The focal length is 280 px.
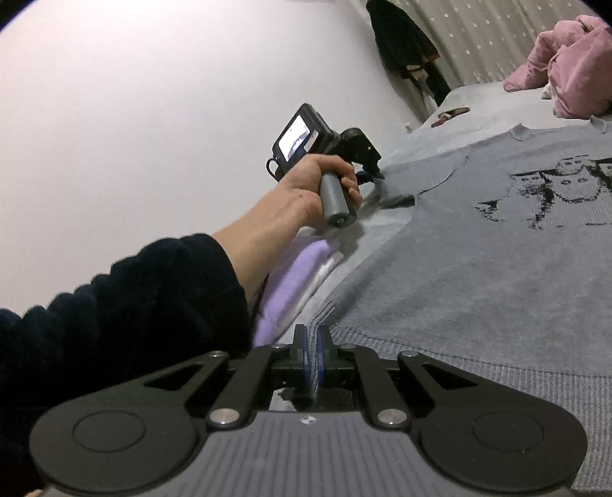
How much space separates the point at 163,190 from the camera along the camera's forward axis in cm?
96.7

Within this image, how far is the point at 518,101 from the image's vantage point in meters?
0.630

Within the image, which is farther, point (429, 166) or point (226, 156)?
point (226, 156)

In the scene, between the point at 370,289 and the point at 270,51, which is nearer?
the point at 370,289

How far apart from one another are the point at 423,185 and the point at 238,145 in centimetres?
98.4

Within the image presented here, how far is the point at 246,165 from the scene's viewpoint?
1.189 metres

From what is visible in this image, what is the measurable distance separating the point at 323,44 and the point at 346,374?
2134 millimetres

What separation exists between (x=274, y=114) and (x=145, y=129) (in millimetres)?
650

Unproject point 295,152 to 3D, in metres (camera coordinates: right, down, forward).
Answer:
(-0.020, -0.185, 0.440)

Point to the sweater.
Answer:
(478, 275)

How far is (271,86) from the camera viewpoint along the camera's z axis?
50.10 inches

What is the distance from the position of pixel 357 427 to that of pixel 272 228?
0.909ft

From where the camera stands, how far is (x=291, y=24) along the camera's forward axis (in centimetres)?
136.2

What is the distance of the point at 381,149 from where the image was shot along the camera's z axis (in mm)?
1803

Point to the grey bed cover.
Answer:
(432,138)

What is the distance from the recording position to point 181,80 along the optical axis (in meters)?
0.980

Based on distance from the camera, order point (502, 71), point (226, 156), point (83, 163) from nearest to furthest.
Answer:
point (83, 163)
point (226, 156)
point (502, 71)

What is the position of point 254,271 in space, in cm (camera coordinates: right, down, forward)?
(-5.4, 0.6, 28.9)

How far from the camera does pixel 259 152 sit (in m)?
1.229
